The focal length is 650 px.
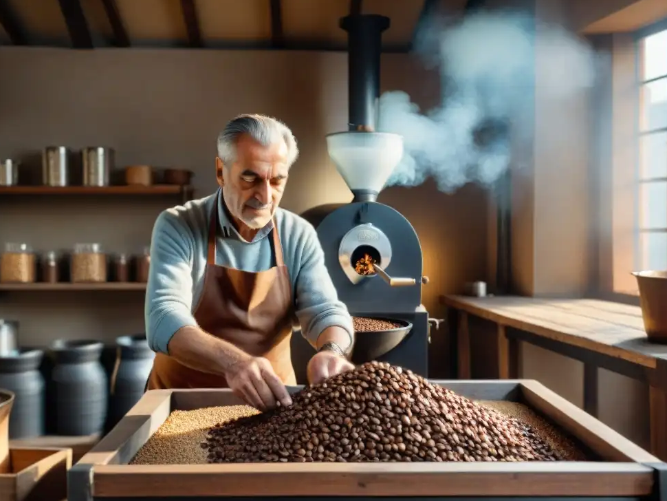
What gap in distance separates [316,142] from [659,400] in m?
2.93

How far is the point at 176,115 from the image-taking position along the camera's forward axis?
4.38m

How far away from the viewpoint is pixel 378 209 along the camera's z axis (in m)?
3.06

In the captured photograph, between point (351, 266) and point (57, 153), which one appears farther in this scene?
point (57, 153)

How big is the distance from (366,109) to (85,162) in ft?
5.81

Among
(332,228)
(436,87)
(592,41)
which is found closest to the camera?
(332,228)

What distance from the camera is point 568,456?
1162mm

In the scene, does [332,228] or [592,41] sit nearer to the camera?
[332,228]

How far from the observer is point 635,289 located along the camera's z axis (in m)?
3.44

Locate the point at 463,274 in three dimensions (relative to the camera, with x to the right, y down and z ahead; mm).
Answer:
(899, 168, 4447)

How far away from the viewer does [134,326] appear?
4.38 meters

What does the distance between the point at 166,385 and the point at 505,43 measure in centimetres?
296

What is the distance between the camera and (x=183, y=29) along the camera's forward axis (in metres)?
4.36

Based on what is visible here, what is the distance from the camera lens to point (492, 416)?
1283 millimetres

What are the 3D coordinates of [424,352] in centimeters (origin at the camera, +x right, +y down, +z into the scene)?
(43, 48, 306)

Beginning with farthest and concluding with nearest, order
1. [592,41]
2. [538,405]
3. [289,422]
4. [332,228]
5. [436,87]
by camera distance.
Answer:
1. [436,87]
2. [592,41]
3. [332,228]
4. [538,405]
5. [289,422]

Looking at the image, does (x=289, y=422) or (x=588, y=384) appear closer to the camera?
(x=289, y=422)

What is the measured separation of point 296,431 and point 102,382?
290 cm

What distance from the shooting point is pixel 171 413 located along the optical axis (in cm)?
148

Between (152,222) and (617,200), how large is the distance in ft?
9.55

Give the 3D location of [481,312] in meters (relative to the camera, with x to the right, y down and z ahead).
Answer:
(0.78, 0.32, 3.38)

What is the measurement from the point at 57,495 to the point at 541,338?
6.97 ft

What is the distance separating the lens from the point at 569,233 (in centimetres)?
370
